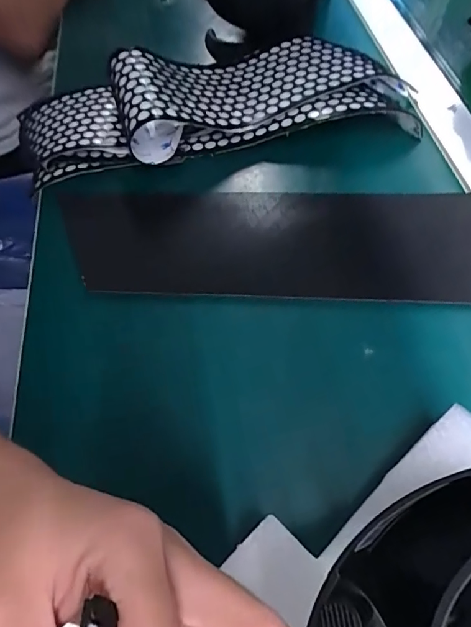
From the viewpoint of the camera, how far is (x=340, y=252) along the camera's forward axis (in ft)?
1.315

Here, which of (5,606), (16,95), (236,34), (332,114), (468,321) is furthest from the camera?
(16,95)

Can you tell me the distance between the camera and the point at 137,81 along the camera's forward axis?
0.356 m

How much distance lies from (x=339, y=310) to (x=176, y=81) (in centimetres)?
25.0

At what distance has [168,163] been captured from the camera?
380mm

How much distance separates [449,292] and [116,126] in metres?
0.317

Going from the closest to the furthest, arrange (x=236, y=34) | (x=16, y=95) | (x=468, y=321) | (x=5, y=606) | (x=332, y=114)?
(x=5, y=606)
(x=468, y=321)
(x=332, y=114)
(x=236, y=34)
(x=16, y=95)

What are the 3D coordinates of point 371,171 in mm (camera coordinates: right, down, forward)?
(119, -124, 375)

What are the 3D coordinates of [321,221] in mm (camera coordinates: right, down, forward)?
(75, -80, 375)

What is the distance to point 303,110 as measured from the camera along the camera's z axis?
0.374 meters

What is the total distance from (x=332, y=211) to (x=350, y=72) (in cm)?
13.2

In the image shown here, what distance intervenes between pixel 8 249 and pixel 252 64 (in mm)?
546

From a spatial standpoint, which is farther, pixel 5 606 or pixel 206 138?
pixel 206 138

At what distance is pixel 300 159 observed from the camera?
1.224 ft

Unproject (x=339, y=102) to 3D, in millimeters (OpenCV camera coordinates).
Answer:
(90, -182, 371)

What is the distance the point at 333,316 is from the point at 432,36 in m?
1.394

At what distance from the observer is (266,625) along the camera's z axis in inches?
5.10

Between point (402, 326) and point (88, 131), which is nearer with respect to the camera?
point (402, 326)

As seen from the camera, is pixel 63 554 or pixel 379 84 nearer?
pixel 63 554

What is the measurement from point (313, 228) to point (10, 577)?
329 mm

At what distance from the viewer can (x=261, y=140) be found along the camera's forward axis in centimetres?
37.8

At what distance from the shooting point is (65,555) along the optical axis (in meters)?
0.127

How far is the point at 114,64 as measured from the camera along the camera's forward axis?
1.223 ft
